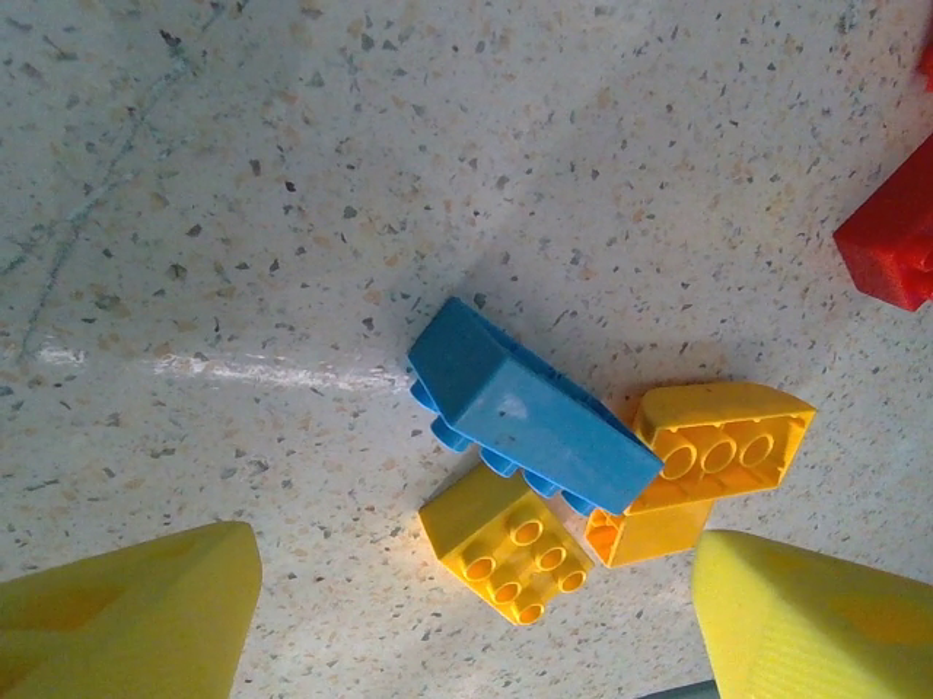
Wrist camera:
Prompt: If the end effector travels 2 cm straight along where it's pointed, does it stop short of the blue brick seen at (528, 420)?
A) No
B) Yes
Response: B

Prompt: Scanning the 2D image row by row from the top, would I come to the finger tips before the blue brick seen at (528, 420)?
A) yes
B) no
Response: B

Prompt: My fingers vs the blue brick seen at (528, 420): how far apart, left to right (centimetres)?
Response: 1.1 cm to the right.

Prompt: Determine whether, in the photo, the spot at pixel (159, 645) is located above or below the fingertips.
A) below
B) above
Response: A

